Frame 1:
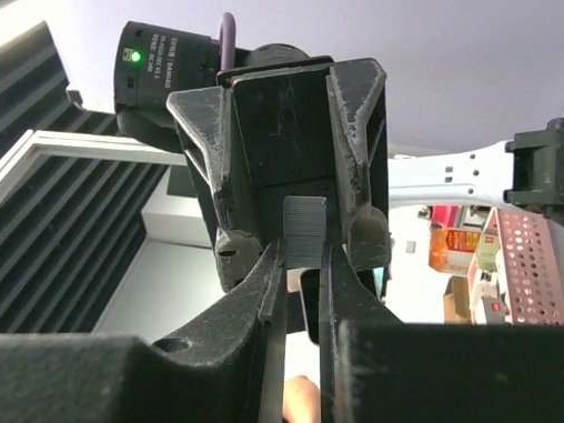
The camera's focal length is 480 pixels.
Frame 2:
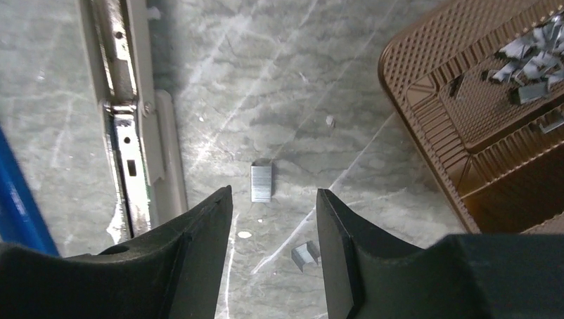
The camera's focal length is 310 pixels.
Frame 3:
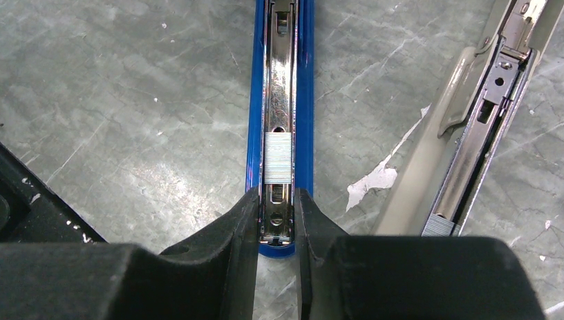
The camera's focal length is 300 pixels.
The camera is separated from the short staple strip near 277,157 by 141 mm.
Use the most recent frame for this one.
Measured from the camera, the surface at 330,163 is 163 mm away.
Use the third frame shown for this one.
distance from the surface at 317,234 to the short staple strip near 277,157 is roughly 60 mm
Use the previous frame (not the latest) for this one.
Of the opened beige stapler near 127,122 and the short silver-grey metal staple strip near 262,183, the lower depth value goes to the opened beige stapler.
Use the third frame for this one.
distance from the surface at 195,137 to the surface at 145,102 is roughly 38 mm
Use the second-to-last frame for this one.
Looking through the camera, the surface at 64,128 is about 183 mm away.
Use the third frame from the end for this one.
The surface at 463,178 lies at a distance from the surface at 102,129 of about 3414 mm.
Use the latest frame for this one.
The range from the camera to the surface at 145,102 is 177 mm.
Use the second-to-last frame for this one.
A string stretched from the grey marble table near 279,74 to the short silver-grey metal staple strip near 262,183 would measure 67 mm.
